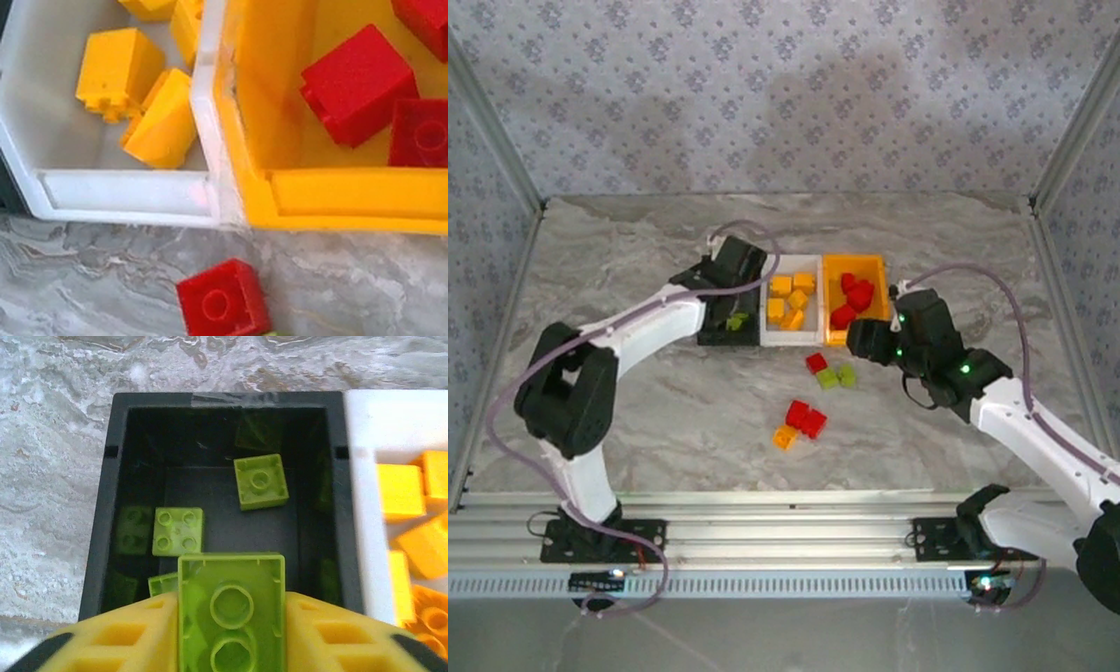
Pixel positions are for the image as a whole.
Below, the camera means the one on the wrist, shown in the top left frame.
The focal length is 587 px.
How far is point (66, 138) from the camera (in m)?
0.308
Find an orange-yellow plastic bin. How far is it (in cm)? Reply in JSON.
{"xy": [400, 197], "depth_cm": 22.1}
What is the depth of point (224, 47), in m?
0.227
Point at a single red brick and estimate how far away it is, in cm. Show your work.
Pixel: (225, 305)
Opposite edges: (183, 319), (261, 292)
Span in the image = √((261 − 183)² + (319 − 292)²) = 83 px
Actual span ≈ 3.6 cm
Depth = focal length × actual span ÷ span in the image = 587 × 3.6 ÷ 83 = 25.5 cm
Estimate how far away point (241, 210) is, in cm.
24.8
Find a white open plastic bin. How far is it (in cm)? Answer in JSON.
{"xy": [129, 194], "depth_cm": 27.1}
